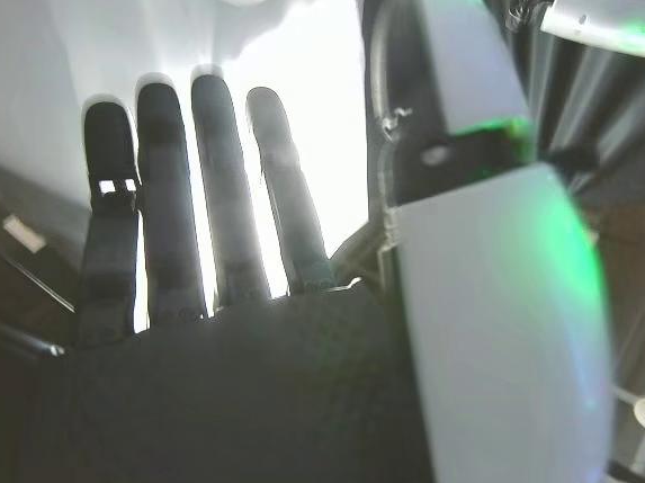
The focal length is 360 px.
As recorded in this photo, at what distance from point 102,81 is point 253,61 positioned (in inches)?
9.52

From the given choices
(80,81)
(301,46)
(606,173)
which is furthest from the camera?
(606,173)

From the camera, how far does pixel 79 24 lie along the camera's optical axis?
33.9 centimetres

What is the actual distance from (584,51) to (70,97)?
1.01 meters

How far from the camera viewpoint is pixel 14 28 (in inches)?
11.90

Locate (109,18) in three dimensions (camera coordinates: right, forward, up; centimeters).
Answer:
(-22.4, 35.9, 23.5)

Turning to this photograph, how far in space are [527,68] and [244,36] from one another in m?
0.72

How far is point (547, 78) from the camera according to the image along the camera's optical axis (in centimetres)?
84.9

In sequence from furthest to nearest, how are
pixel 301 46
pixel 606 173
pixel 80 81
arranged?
pixel 606 173 > pixel 301 46 > pixel 80 81

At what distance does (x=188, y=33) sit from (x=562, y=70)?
2.768ft

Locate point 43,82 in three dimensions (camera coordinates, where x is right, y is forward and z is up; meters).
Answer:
(-0.272, 0.331, 0.155)

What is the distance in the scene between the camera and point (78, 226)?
40.1cm

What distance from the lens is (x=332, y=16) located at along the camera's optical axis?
67.6 centimetres

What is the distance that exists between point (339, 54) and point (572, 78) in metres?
0.56

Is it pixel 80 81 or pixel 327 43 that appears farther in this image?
pixel 327 43

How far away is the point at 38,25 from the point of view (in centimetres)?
31.5

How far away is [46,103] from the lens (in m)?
0.34

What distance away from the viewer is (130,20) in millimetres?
377

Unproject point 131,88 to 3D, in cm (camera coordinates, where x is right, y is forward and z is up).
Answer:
(-22.0, 39.8, 17.6)

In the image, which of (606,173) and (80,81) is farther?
(606,173)

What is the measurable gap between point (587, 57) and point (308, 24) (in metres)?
0.65

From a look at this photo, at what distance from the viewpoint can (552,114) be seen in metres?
0.87
